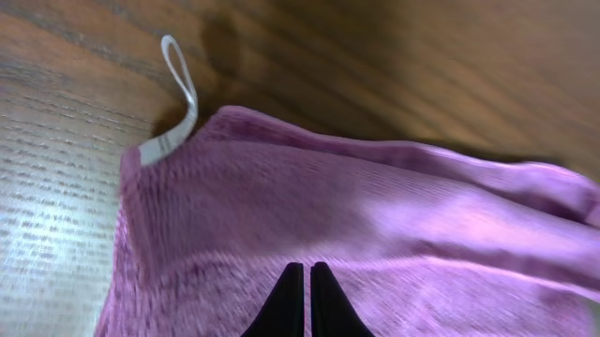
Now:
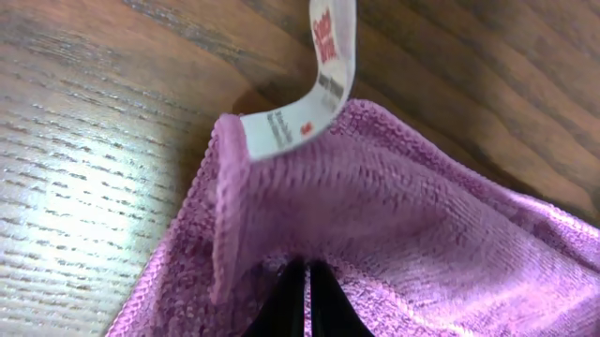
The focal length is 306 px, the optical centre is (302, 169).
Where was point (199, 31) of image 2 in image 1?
[127, 59]
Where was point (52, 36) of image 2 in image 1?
[15, 66]
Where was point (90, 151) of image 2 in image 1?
[47, 148]
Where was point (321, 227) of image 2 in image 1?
[230, 196]
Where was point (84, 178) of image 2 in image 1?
[43, 169]
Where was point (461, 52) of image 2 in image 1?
[327, 67]
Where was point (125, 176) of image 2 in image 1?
[76, 166]
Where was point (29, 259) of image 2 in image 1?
out of view
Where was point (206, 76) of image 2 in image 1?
[136, 90]
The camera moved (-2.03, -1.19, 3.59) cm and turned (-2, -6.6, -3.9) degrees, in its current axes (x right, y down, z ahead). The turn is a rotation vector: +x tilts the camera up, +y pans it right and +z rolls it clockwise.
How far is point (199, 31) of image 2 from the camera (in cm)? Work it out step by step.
Same point in image 1: (127, 59)
Lens distortion: small
Without the rotation = (127, 59) rotated by (2, 6.6, 3.9) degrees = (177, 43)
Shift in x = 177 − 199 = -22 px
Pixels from centre = 177 − 302 = -125 px
Depth = (focal length × move right − pixels from centre × move ahead) / shift = (306 × (-2.03) − (-125) × 3.59) / (-22) = (-621.18 − (-448.75)) / (-22) = -172.43 / (-22) = 7.8 cm
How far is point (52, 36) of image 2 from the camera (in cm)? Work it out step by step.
Same point in image 1: (15, 66)
Lens distortion: small
Without the rotation = (15, 66) rotated by (2, 6.6, 3.9) degrees = (79, 47)
Shift in x = 79 − 52 = 27 px
Pixels from centre = 79 − 302 = -223 px
Depth = (focal length × move right − pixels from centre × move ahead) / shift = (306 × (-2.03) − (-223) × 3.59) / 27 = (-621.18 − (-800.57)) / 27 = 179.39 / 27 = 6.6 cm
